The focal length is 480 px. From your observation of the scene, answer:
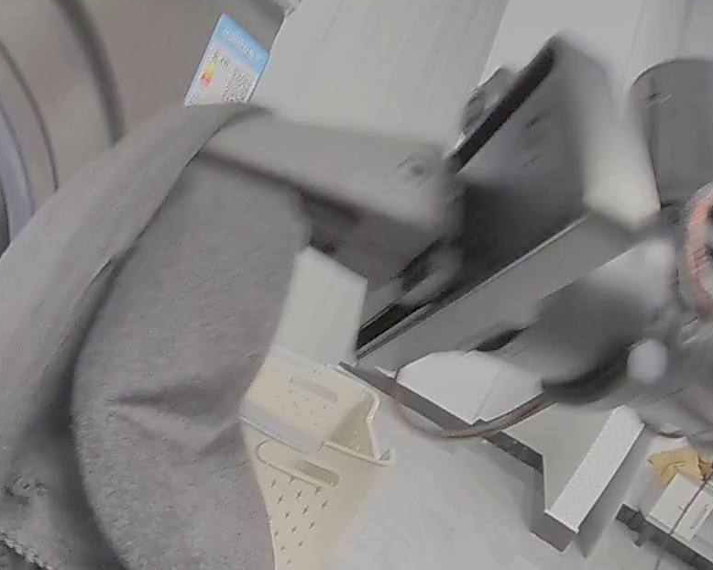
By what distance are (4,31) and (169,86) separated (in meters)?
0.123

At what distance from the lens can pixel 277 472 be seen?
0.636 m

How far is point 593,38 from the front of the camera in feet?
8.080

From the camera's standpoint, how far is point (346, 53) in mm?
1460

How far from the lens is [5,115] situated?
0.218 meters

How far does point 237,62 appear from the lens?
0.357 m

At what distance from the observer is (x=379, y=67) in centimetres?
165.7

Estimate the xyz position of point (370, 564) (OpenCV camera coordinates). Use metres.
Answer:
(0.059, 0.629, 0.993)

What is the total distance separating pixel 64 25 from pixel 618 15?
3077mm

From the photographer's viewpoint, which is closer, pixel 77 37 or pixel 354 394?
pixel 77 37

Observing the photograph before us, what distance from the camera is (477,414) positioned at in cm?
244.7

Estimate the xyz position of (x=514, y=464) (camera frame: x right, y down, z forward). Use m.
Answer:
(0.882, 0.934, 2.493)

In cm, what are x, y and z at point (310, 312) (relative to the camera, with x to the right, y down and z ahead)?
(-19.0, 11.5, 198.6)

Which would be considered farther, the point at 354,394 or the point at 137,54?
the point at 354,394

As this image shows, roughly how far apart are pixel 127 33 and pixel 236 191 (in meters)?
0.242

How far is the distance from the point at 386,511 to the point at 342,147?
52.98 inches

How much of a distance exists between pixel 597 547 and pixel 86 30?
2.370 meters

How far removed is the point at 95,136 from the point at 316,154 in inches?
9.39

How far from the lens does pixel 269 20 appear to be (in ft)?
1.202

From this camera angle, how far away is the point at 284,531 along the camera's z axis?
64.6 centimetres
